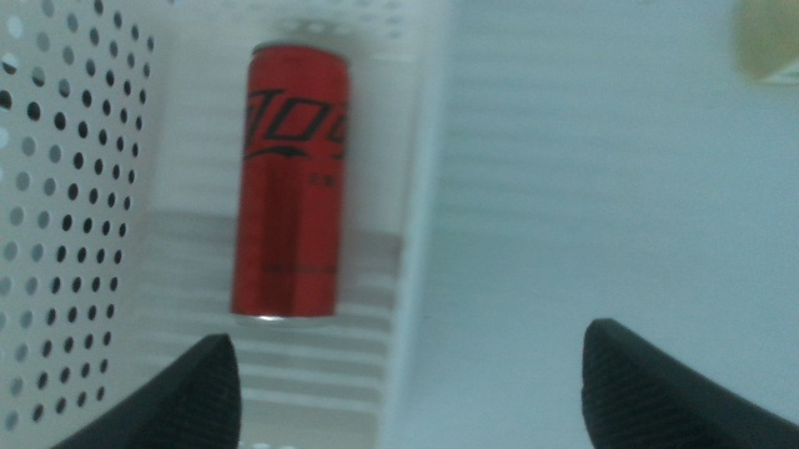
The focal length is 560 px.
The maximum extent of the red soda can is roughly 14 centimeters.
Edge to edge, the red soda can spans 5 centimeters.
